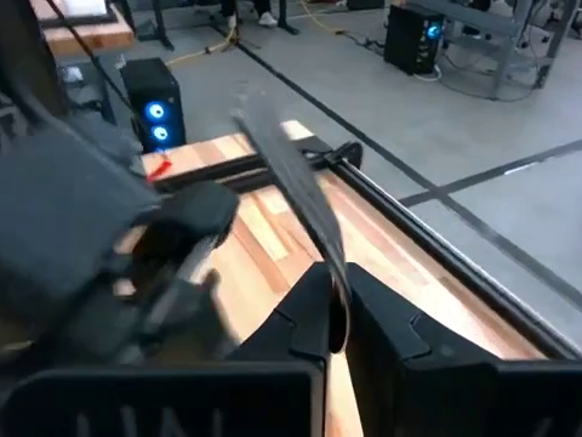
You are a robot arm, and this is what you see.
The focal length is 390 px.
How far into the scene is pixel x=491, y=143, counting from the camera? -> It's about 2.51 meters away.
How far into the scene is pixel x=439, y=113, counting from the camera? -> It's about 2.84 meters away.
How far into the scene is pixel x=509, y=55, counting from the camera? -> It's about 2.86 meters away.
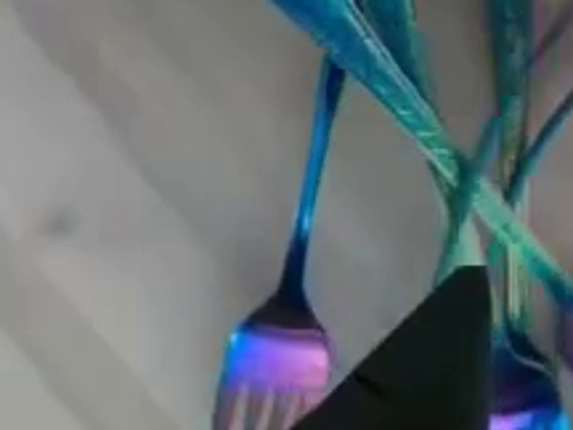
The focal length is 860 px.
How far into the scene is pixel x=173, y=287, counting from the camera? -> It's about 0.21 meters away.
How far into the scene is pixel x=253, y=412, counting from the camera? -> It's about 0.20 meters away.
How far into the scene is pixel x=147, y=62, counting from the camera? -> It's about 0.20 meters away.
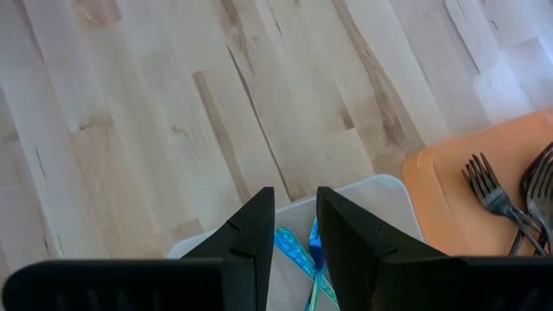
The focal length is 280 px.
How far into the scene is pixel x=292, y=165, counting from the camera? -> It's about 0.27 meters away.
How far into the scene is pixel x=73, y=172, counting from the camera? -> It's about 0.27 meters away.
How far into the scene is pixel x=451, y=111, counting from the camera? -> It's about 0.28 meters away.
